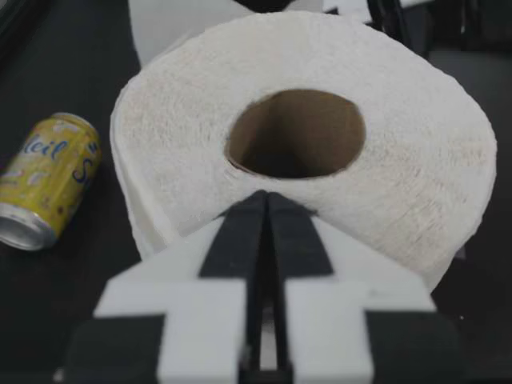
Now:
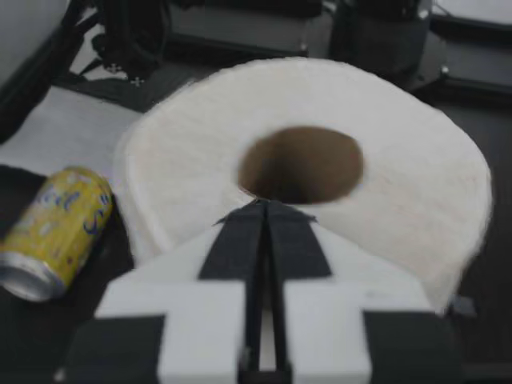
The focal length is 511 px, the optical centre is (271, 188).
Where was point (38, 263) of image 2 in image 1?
[27, 213]
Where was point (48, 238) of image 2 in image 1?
[37, 188]
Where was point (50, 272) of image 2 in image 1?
[41, 222]
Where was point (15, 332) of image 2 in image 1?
[9, 280]
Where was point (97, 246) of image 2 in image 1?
[87, 194]
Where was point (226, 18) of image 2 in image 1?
out of view
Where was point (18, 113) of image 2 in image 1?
[1, 56]
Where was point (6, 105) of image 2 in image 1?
out of view
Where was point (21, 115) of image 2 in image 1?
[3, 59]
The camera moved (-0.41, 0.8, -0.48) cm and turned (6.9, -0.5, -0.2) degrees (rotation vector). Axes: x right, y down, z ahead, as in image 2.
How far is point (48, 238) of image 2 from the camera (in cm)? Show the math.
Same point in image 1: (37, 188)
Lens distortion: small
Corrected for the turn = (37, 188) rotated by (-6.9, 0.5, 0.2) degrees = (41, 249)
Shift in y = 249 - 238 = 11 px
Pixels from centre = 249 - 188 = 61 px
Depth = (focal length * move down - pixels from centre * move ahead) / shift = (511 * 0.8 - 61 * (-0.48)) / 11 = (408.8 - (-29.28)) / 11 = 438.08 / 11 = 39.8 cm
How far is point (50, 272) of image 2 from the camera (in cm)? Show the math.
Same point in image 1: (41, 222)
Lens distortion: small
Corrected for the turn = (41, 222) rotated by (-6.9, 0.5, 0.2) degrees = (43, 284)
Shift in y = 284 - 272 = 12 px
Pixels from centre = 284 - 188 = 96 px
Depth = (focal length * move down - pixels from centre * move ahead) / shift = (511 * 0.8 - 96 * (-0.48)) / 12 = (408.8 - (-46.08)) / 12 = 454.88 / 12 = 37.9 cm
